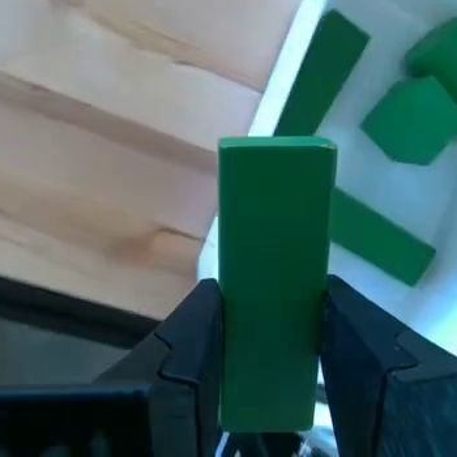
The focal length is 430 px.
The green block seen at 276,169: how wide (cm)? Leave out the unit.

2.3

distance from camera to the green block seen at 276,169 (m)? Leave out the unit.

0.087

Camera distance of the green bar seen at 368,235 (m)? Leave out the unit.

0.233

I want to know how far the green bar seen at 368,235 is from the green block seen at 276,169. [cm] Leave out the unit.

16.2

